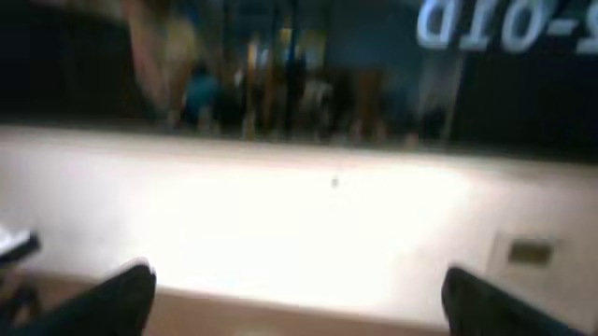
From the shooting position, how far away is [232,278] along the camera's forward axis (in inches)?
25.90

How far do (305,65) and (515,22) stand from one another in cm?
38.6

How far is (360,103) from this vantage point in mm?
608

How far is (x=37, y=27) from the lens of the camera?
0.636 meters

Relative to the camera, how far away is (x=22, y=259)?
391mm

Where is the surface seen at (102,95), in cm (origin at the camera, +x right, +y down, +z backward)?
(-42.6, -15.6, -66.0)

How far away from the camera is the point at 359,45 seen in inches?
22.81

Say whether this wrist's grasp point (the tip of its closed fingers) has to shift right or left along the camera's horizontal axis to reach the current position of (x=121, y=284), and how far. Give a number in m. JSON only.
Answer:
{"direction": "left", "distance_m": 0.045}

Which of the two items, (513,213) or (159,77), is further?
(159,77)

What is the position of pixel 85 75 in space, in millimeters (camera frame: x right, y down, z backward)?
(-458, -199, -652)

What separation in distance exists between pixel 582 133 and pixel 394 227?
404 mm

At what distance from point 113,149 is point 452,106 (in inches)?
26.84

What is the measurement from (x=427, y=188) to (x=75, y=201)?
729 mm

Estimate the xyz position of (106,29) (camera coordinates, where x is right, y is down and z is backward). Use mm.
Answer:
(-391, -285, -621)

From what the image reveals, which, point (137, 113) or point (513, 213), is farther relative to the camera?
point (137, 113)

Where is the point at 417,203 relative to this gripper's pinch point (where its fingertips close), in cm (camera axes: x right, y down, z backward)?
(22.2, 3.2, -46.1)

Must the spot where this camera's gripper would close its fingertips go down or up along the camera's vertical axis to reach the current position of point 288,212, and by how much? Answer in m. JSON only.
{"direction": "down", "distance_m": 0.055}

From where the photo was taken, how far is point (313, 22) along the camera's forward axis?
57.7 centimetres

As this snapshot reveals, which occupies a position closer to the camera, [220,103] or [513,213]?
[513,213]

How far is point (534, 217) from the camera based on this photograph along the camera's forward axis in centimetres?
53.5

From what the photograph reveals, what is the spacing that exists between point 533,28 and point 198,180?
68.3 centimetres

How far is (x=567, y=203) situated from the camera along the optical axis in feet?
1.711

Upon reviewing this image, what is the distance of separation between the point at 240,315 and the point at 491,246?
21.29 inches

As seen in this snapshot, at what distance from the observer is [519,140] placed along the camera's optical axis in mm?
591

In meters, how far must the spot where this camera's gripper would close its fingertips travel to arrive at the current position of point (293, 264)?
0.559
